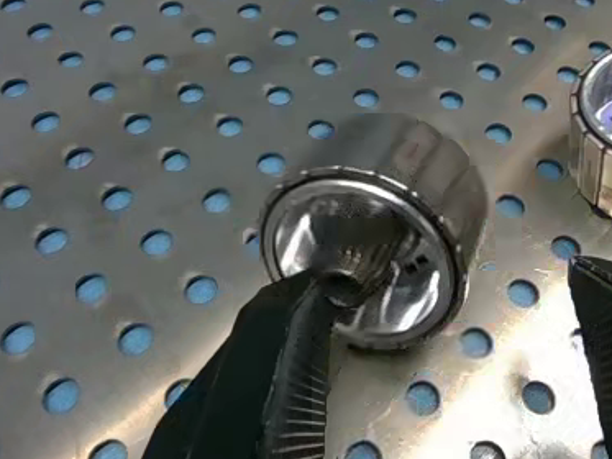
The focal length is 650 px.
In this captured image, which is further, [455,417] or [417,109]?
[417,109]

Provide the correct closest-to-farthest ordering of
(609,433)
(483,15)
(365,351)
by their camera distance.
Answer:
1. (609,433)
2. (365,351)
3. (483,15)

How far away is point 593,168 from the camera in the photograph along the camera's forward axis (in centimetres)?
13.3

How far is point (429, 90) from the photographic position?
0.535 feet

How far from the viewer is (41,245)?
144 mm

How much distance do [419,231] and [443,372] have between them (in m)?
0.032

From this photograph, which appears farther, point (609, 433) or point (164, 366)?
point (164, 366)

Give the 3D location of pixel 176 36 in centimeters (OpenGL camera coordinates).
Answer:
(-3.4, 5.2, -17.6)

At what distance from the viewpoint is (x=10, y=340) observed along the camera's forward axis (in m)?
0.132

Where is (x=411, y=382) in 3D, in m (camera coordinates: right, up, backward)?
(0.020, -0.028, -0.120)

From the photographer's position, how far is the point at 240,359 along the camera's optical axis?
86 millimetres

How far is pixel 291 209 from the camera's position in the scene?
0.359 ft

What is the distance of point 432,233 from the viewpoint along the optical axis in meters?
0.100

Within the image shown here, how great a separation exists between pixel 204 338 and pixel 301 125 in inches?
2.25

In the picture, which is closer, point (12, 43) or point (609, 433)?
point (609, 433)

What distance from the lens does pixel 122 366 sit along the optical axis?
0.413ft

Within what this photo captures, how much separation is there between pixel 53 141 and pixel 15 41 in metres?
0.040

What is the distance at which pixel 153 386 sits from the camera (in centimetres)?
12.3

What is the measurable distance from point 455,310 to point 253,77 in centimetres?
8.7

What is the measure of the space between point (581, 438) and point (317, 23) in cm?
12.5

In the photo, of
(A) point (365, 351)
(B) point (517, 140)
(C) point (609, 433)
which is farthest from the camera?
(B) point (517, 140)

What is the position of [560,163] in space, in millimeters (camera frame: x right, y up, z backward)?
(61, 16, -148)

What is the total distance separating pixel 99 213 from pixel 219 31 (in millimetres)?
63
